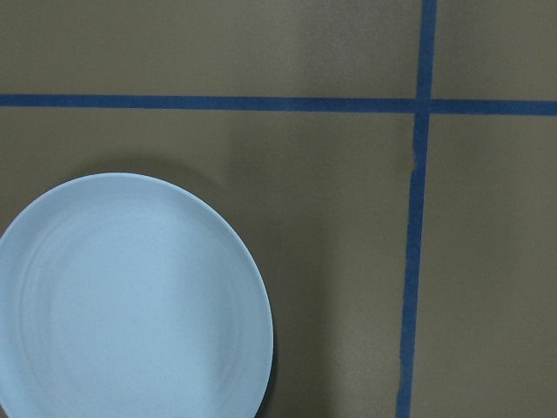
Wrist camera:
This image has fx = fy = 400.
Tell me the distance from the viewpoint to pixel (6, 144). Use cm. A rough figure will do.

Close to 33 cm.

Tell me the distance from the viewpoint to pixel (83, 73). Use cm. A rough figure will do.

Close to 32 cm.

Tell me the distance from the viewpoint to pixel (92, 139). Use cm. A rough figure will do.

Close to 32 cm.

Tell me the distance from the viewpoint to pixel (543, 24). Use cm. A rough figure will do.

Close to 27 cm.

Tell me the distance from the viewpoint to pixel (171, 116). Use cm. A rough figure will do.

Close to 31 cm.

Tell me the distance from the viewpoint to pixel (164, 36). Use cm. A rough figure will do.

Close to 31 cm.

